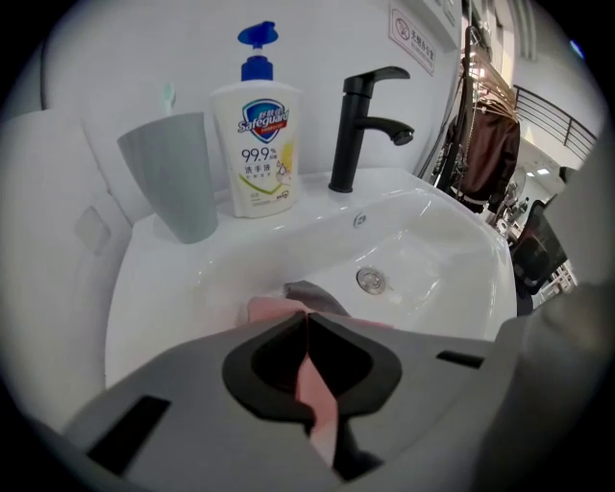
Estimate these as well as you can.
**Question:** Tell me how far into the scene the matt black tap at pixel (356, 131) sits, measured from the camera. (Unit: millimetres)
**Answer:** Approximately 174 mm.

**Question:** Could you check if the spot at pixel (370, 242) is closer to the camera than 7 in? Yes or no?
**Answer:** no

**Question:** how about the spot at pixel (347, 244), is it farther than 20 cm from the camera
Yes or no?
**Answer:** yes

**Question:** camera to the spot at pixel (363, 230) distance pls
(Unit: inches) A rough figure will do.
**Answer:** Estimated at 10 in.

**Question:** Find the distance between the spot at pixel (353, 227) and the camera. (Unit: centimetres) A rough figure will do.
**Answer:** 24 cm.

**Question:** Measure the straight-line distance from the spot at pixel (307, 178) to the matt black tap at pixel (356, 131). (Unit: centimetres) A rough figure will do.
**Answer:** Somewhere around 12 cm.

